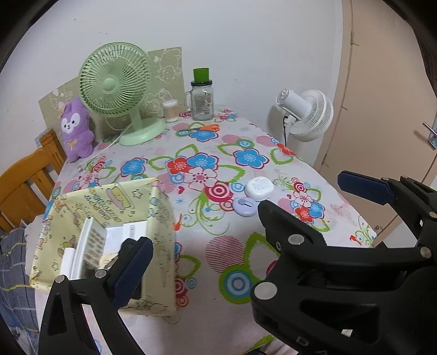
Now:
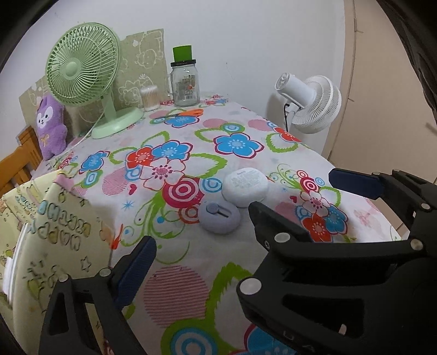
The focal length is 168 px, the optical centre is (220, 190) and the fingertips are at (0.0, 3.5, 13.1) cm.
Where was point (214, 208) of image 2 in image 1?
[242, 202]
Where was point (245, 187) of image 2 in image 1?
[260, 189]
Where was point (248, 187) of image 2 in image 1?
[262, 189]
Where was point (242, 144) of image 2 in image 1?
[254, 158]
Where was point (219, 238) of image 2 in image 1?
[246, 219]
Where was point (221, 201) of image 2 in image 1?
[245, 197]
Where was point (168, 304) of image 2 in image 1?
[220, 258]
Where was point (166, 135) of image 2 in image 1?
[195, 148]
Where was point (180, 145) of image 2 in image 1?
[209, 157]
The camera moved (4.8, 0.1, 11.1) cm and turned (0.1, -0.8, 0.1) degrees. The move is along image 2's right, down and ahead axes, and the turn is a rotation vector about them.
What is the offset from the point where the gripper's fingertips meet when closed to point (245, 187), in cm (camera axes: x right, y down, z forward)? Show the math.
Same point in image 1: (260, 189)
Lens distortion: too large to triangulate
Depth by eye: about 17.5 cm
Right of the camera = (x - centre x) * depth / focal length = (245 - 220) * 17.5 / 168 = 2.6 cm
Down from the camera = (y - centre y) * depth / focal length = (187 - 190) * 17.5 / 168 = -0.3 cm
Offset = (right, down, depth) - fingertips = (2.6, -0.3, 17.5) - (0.0, 3.5, 13.1) = (2.6, -3.8, 4.4) cm
Between the fingers? no
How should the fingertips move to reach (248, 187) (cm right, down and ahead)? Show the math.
Same point in image 1: (262, 189)
Lens distortion: too large to triangulate
Depth by eye: about 17.6 cm
Right of the camera = (x - centre x) * depth / focal length = (248 - 220) * 17.6 / 168 = 2.9 cm
Down from the camera = (y - centre y) * depth / focal length = (187 - 190) * 17.6 / 168 = -0.3 cm
Offset = (right, down, depth) - fingertips = (2.9, -0.3, 17.6) - (0.0, 3.5, 13.1) = (2.9, -3.8, 4.5) cm
Between the fingers? no
